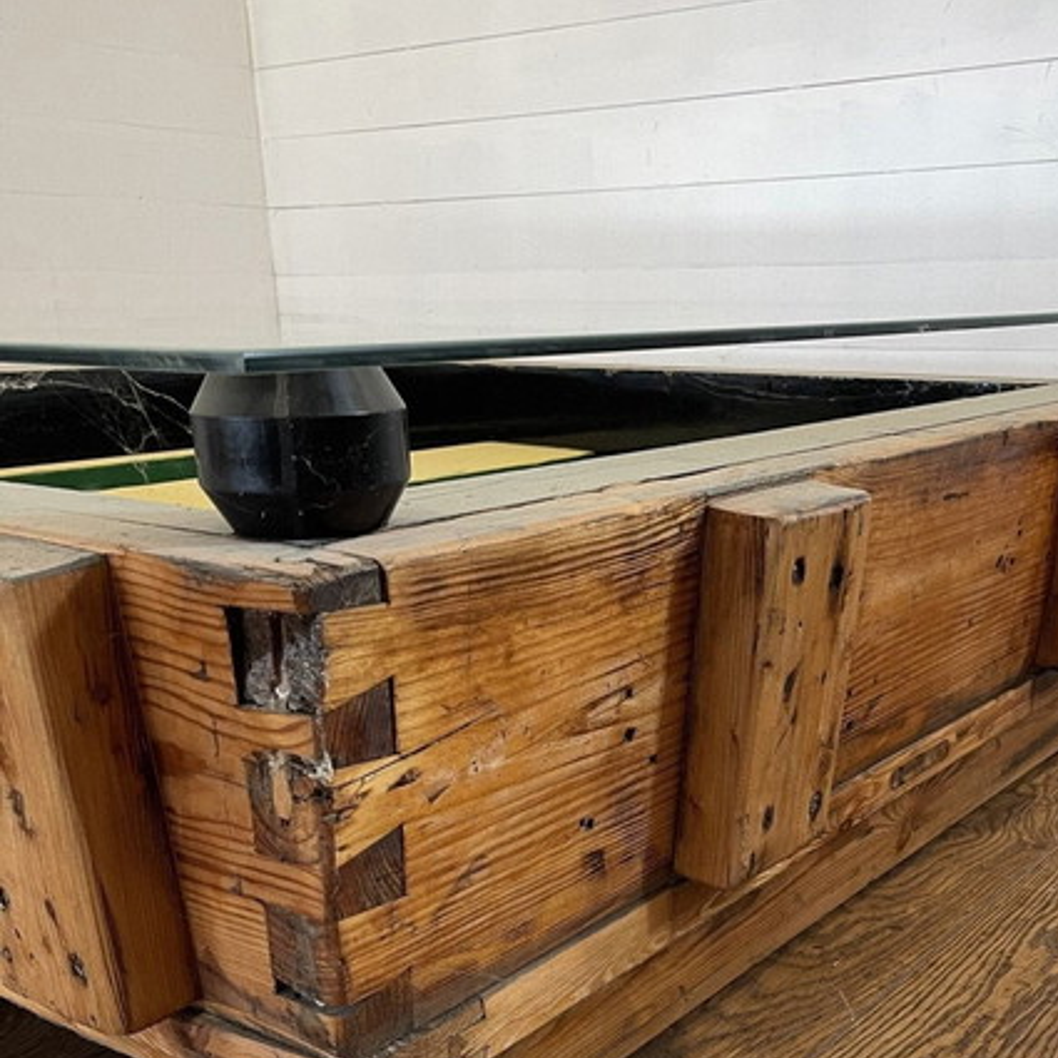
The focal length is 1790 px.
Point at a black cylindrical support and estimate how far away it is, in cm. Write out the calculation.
Location: (302, 451)
Edges: (195, 446), (409, 456)
Apparent size = √((409 - 195)² + (456 - 446)²) = 214 px
Physical size ≈ 9.9 cm
Distance from the camera = focal length × physical size / apparent size = 1790 × 9.9 / 214 = 82.8 cm
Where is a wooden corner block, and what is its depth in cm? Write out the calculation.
Location: (770, 675)
Edges: (735, 884), (805, 481)
Apparent size = √((805 - 735)² + (884 - 481)²) = 409 px
Physical size ≈ 24.2 cm
Distance from the camera = focal length × physical size / apparent size = 1790 × 24.2 / 409 = 105.9 cm
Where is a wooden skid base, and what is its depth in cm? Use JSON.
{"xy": [638, 999], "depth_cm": 117.5}
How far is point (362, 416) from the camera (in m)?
0.83
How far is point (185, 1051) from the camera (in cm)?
97.3
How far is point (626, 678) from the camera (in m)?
1.01
